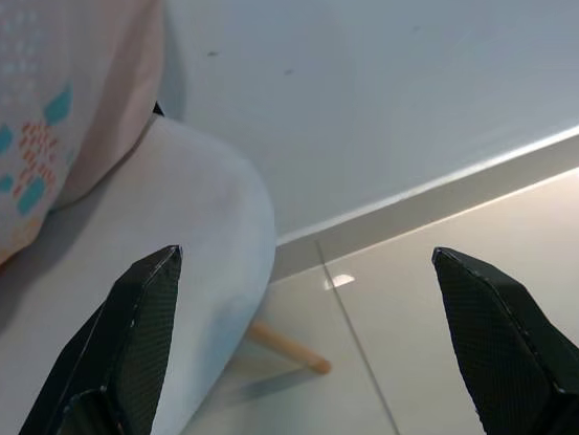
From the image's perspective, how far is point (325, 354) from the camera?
2.455 feet

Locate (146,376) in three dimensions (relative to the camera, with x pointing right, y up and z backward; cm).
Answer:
(-2.7, -3.0, -8.1)

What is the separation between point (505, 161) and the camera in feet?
2.82

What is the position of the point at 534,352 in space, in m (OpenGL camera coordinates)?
(0.041, -0.023, -0.073)

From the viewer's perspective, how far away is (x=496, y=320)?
8.4 cm

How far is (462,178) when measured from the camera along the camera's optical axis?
86.0 centimetres

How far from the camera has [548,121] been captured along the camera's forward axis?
84.8cm

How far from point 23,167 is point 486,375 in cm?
28.5

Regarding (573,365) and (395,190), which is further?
(395,190)

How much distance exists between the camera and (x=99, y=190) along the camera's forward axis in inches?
14.90

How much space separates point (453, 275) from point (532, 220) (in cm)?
82.7

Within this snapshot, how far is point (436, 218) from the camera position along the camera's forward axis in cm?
87.3

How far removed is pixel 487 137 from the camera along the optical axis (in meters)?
0.84

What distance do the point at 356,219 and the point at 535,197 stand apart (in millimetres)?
355

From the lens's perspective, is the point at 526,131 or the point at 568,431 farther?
the point at 526,131

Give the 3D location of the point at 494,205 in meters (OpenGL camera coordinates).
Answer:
(0.409, 0.023, -0.859)

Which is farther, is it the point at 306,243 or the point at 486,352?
the point at 306,243

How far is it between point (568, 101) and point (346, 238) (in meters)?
0.50

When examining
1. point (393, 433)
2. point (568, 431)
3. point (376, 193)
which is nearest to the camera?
point (568, 431)

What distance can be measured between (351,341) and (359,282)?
0.12 m

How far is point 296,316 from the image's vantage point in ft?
2.67

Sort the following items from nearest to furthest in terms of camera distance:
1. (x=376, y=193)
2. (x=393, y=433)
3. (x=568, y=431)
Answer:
1. (x=568, y=431)
2. (x=393, y=433)
3. (x=376, y=193)

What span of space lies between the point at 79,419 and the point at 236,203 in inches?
11.63
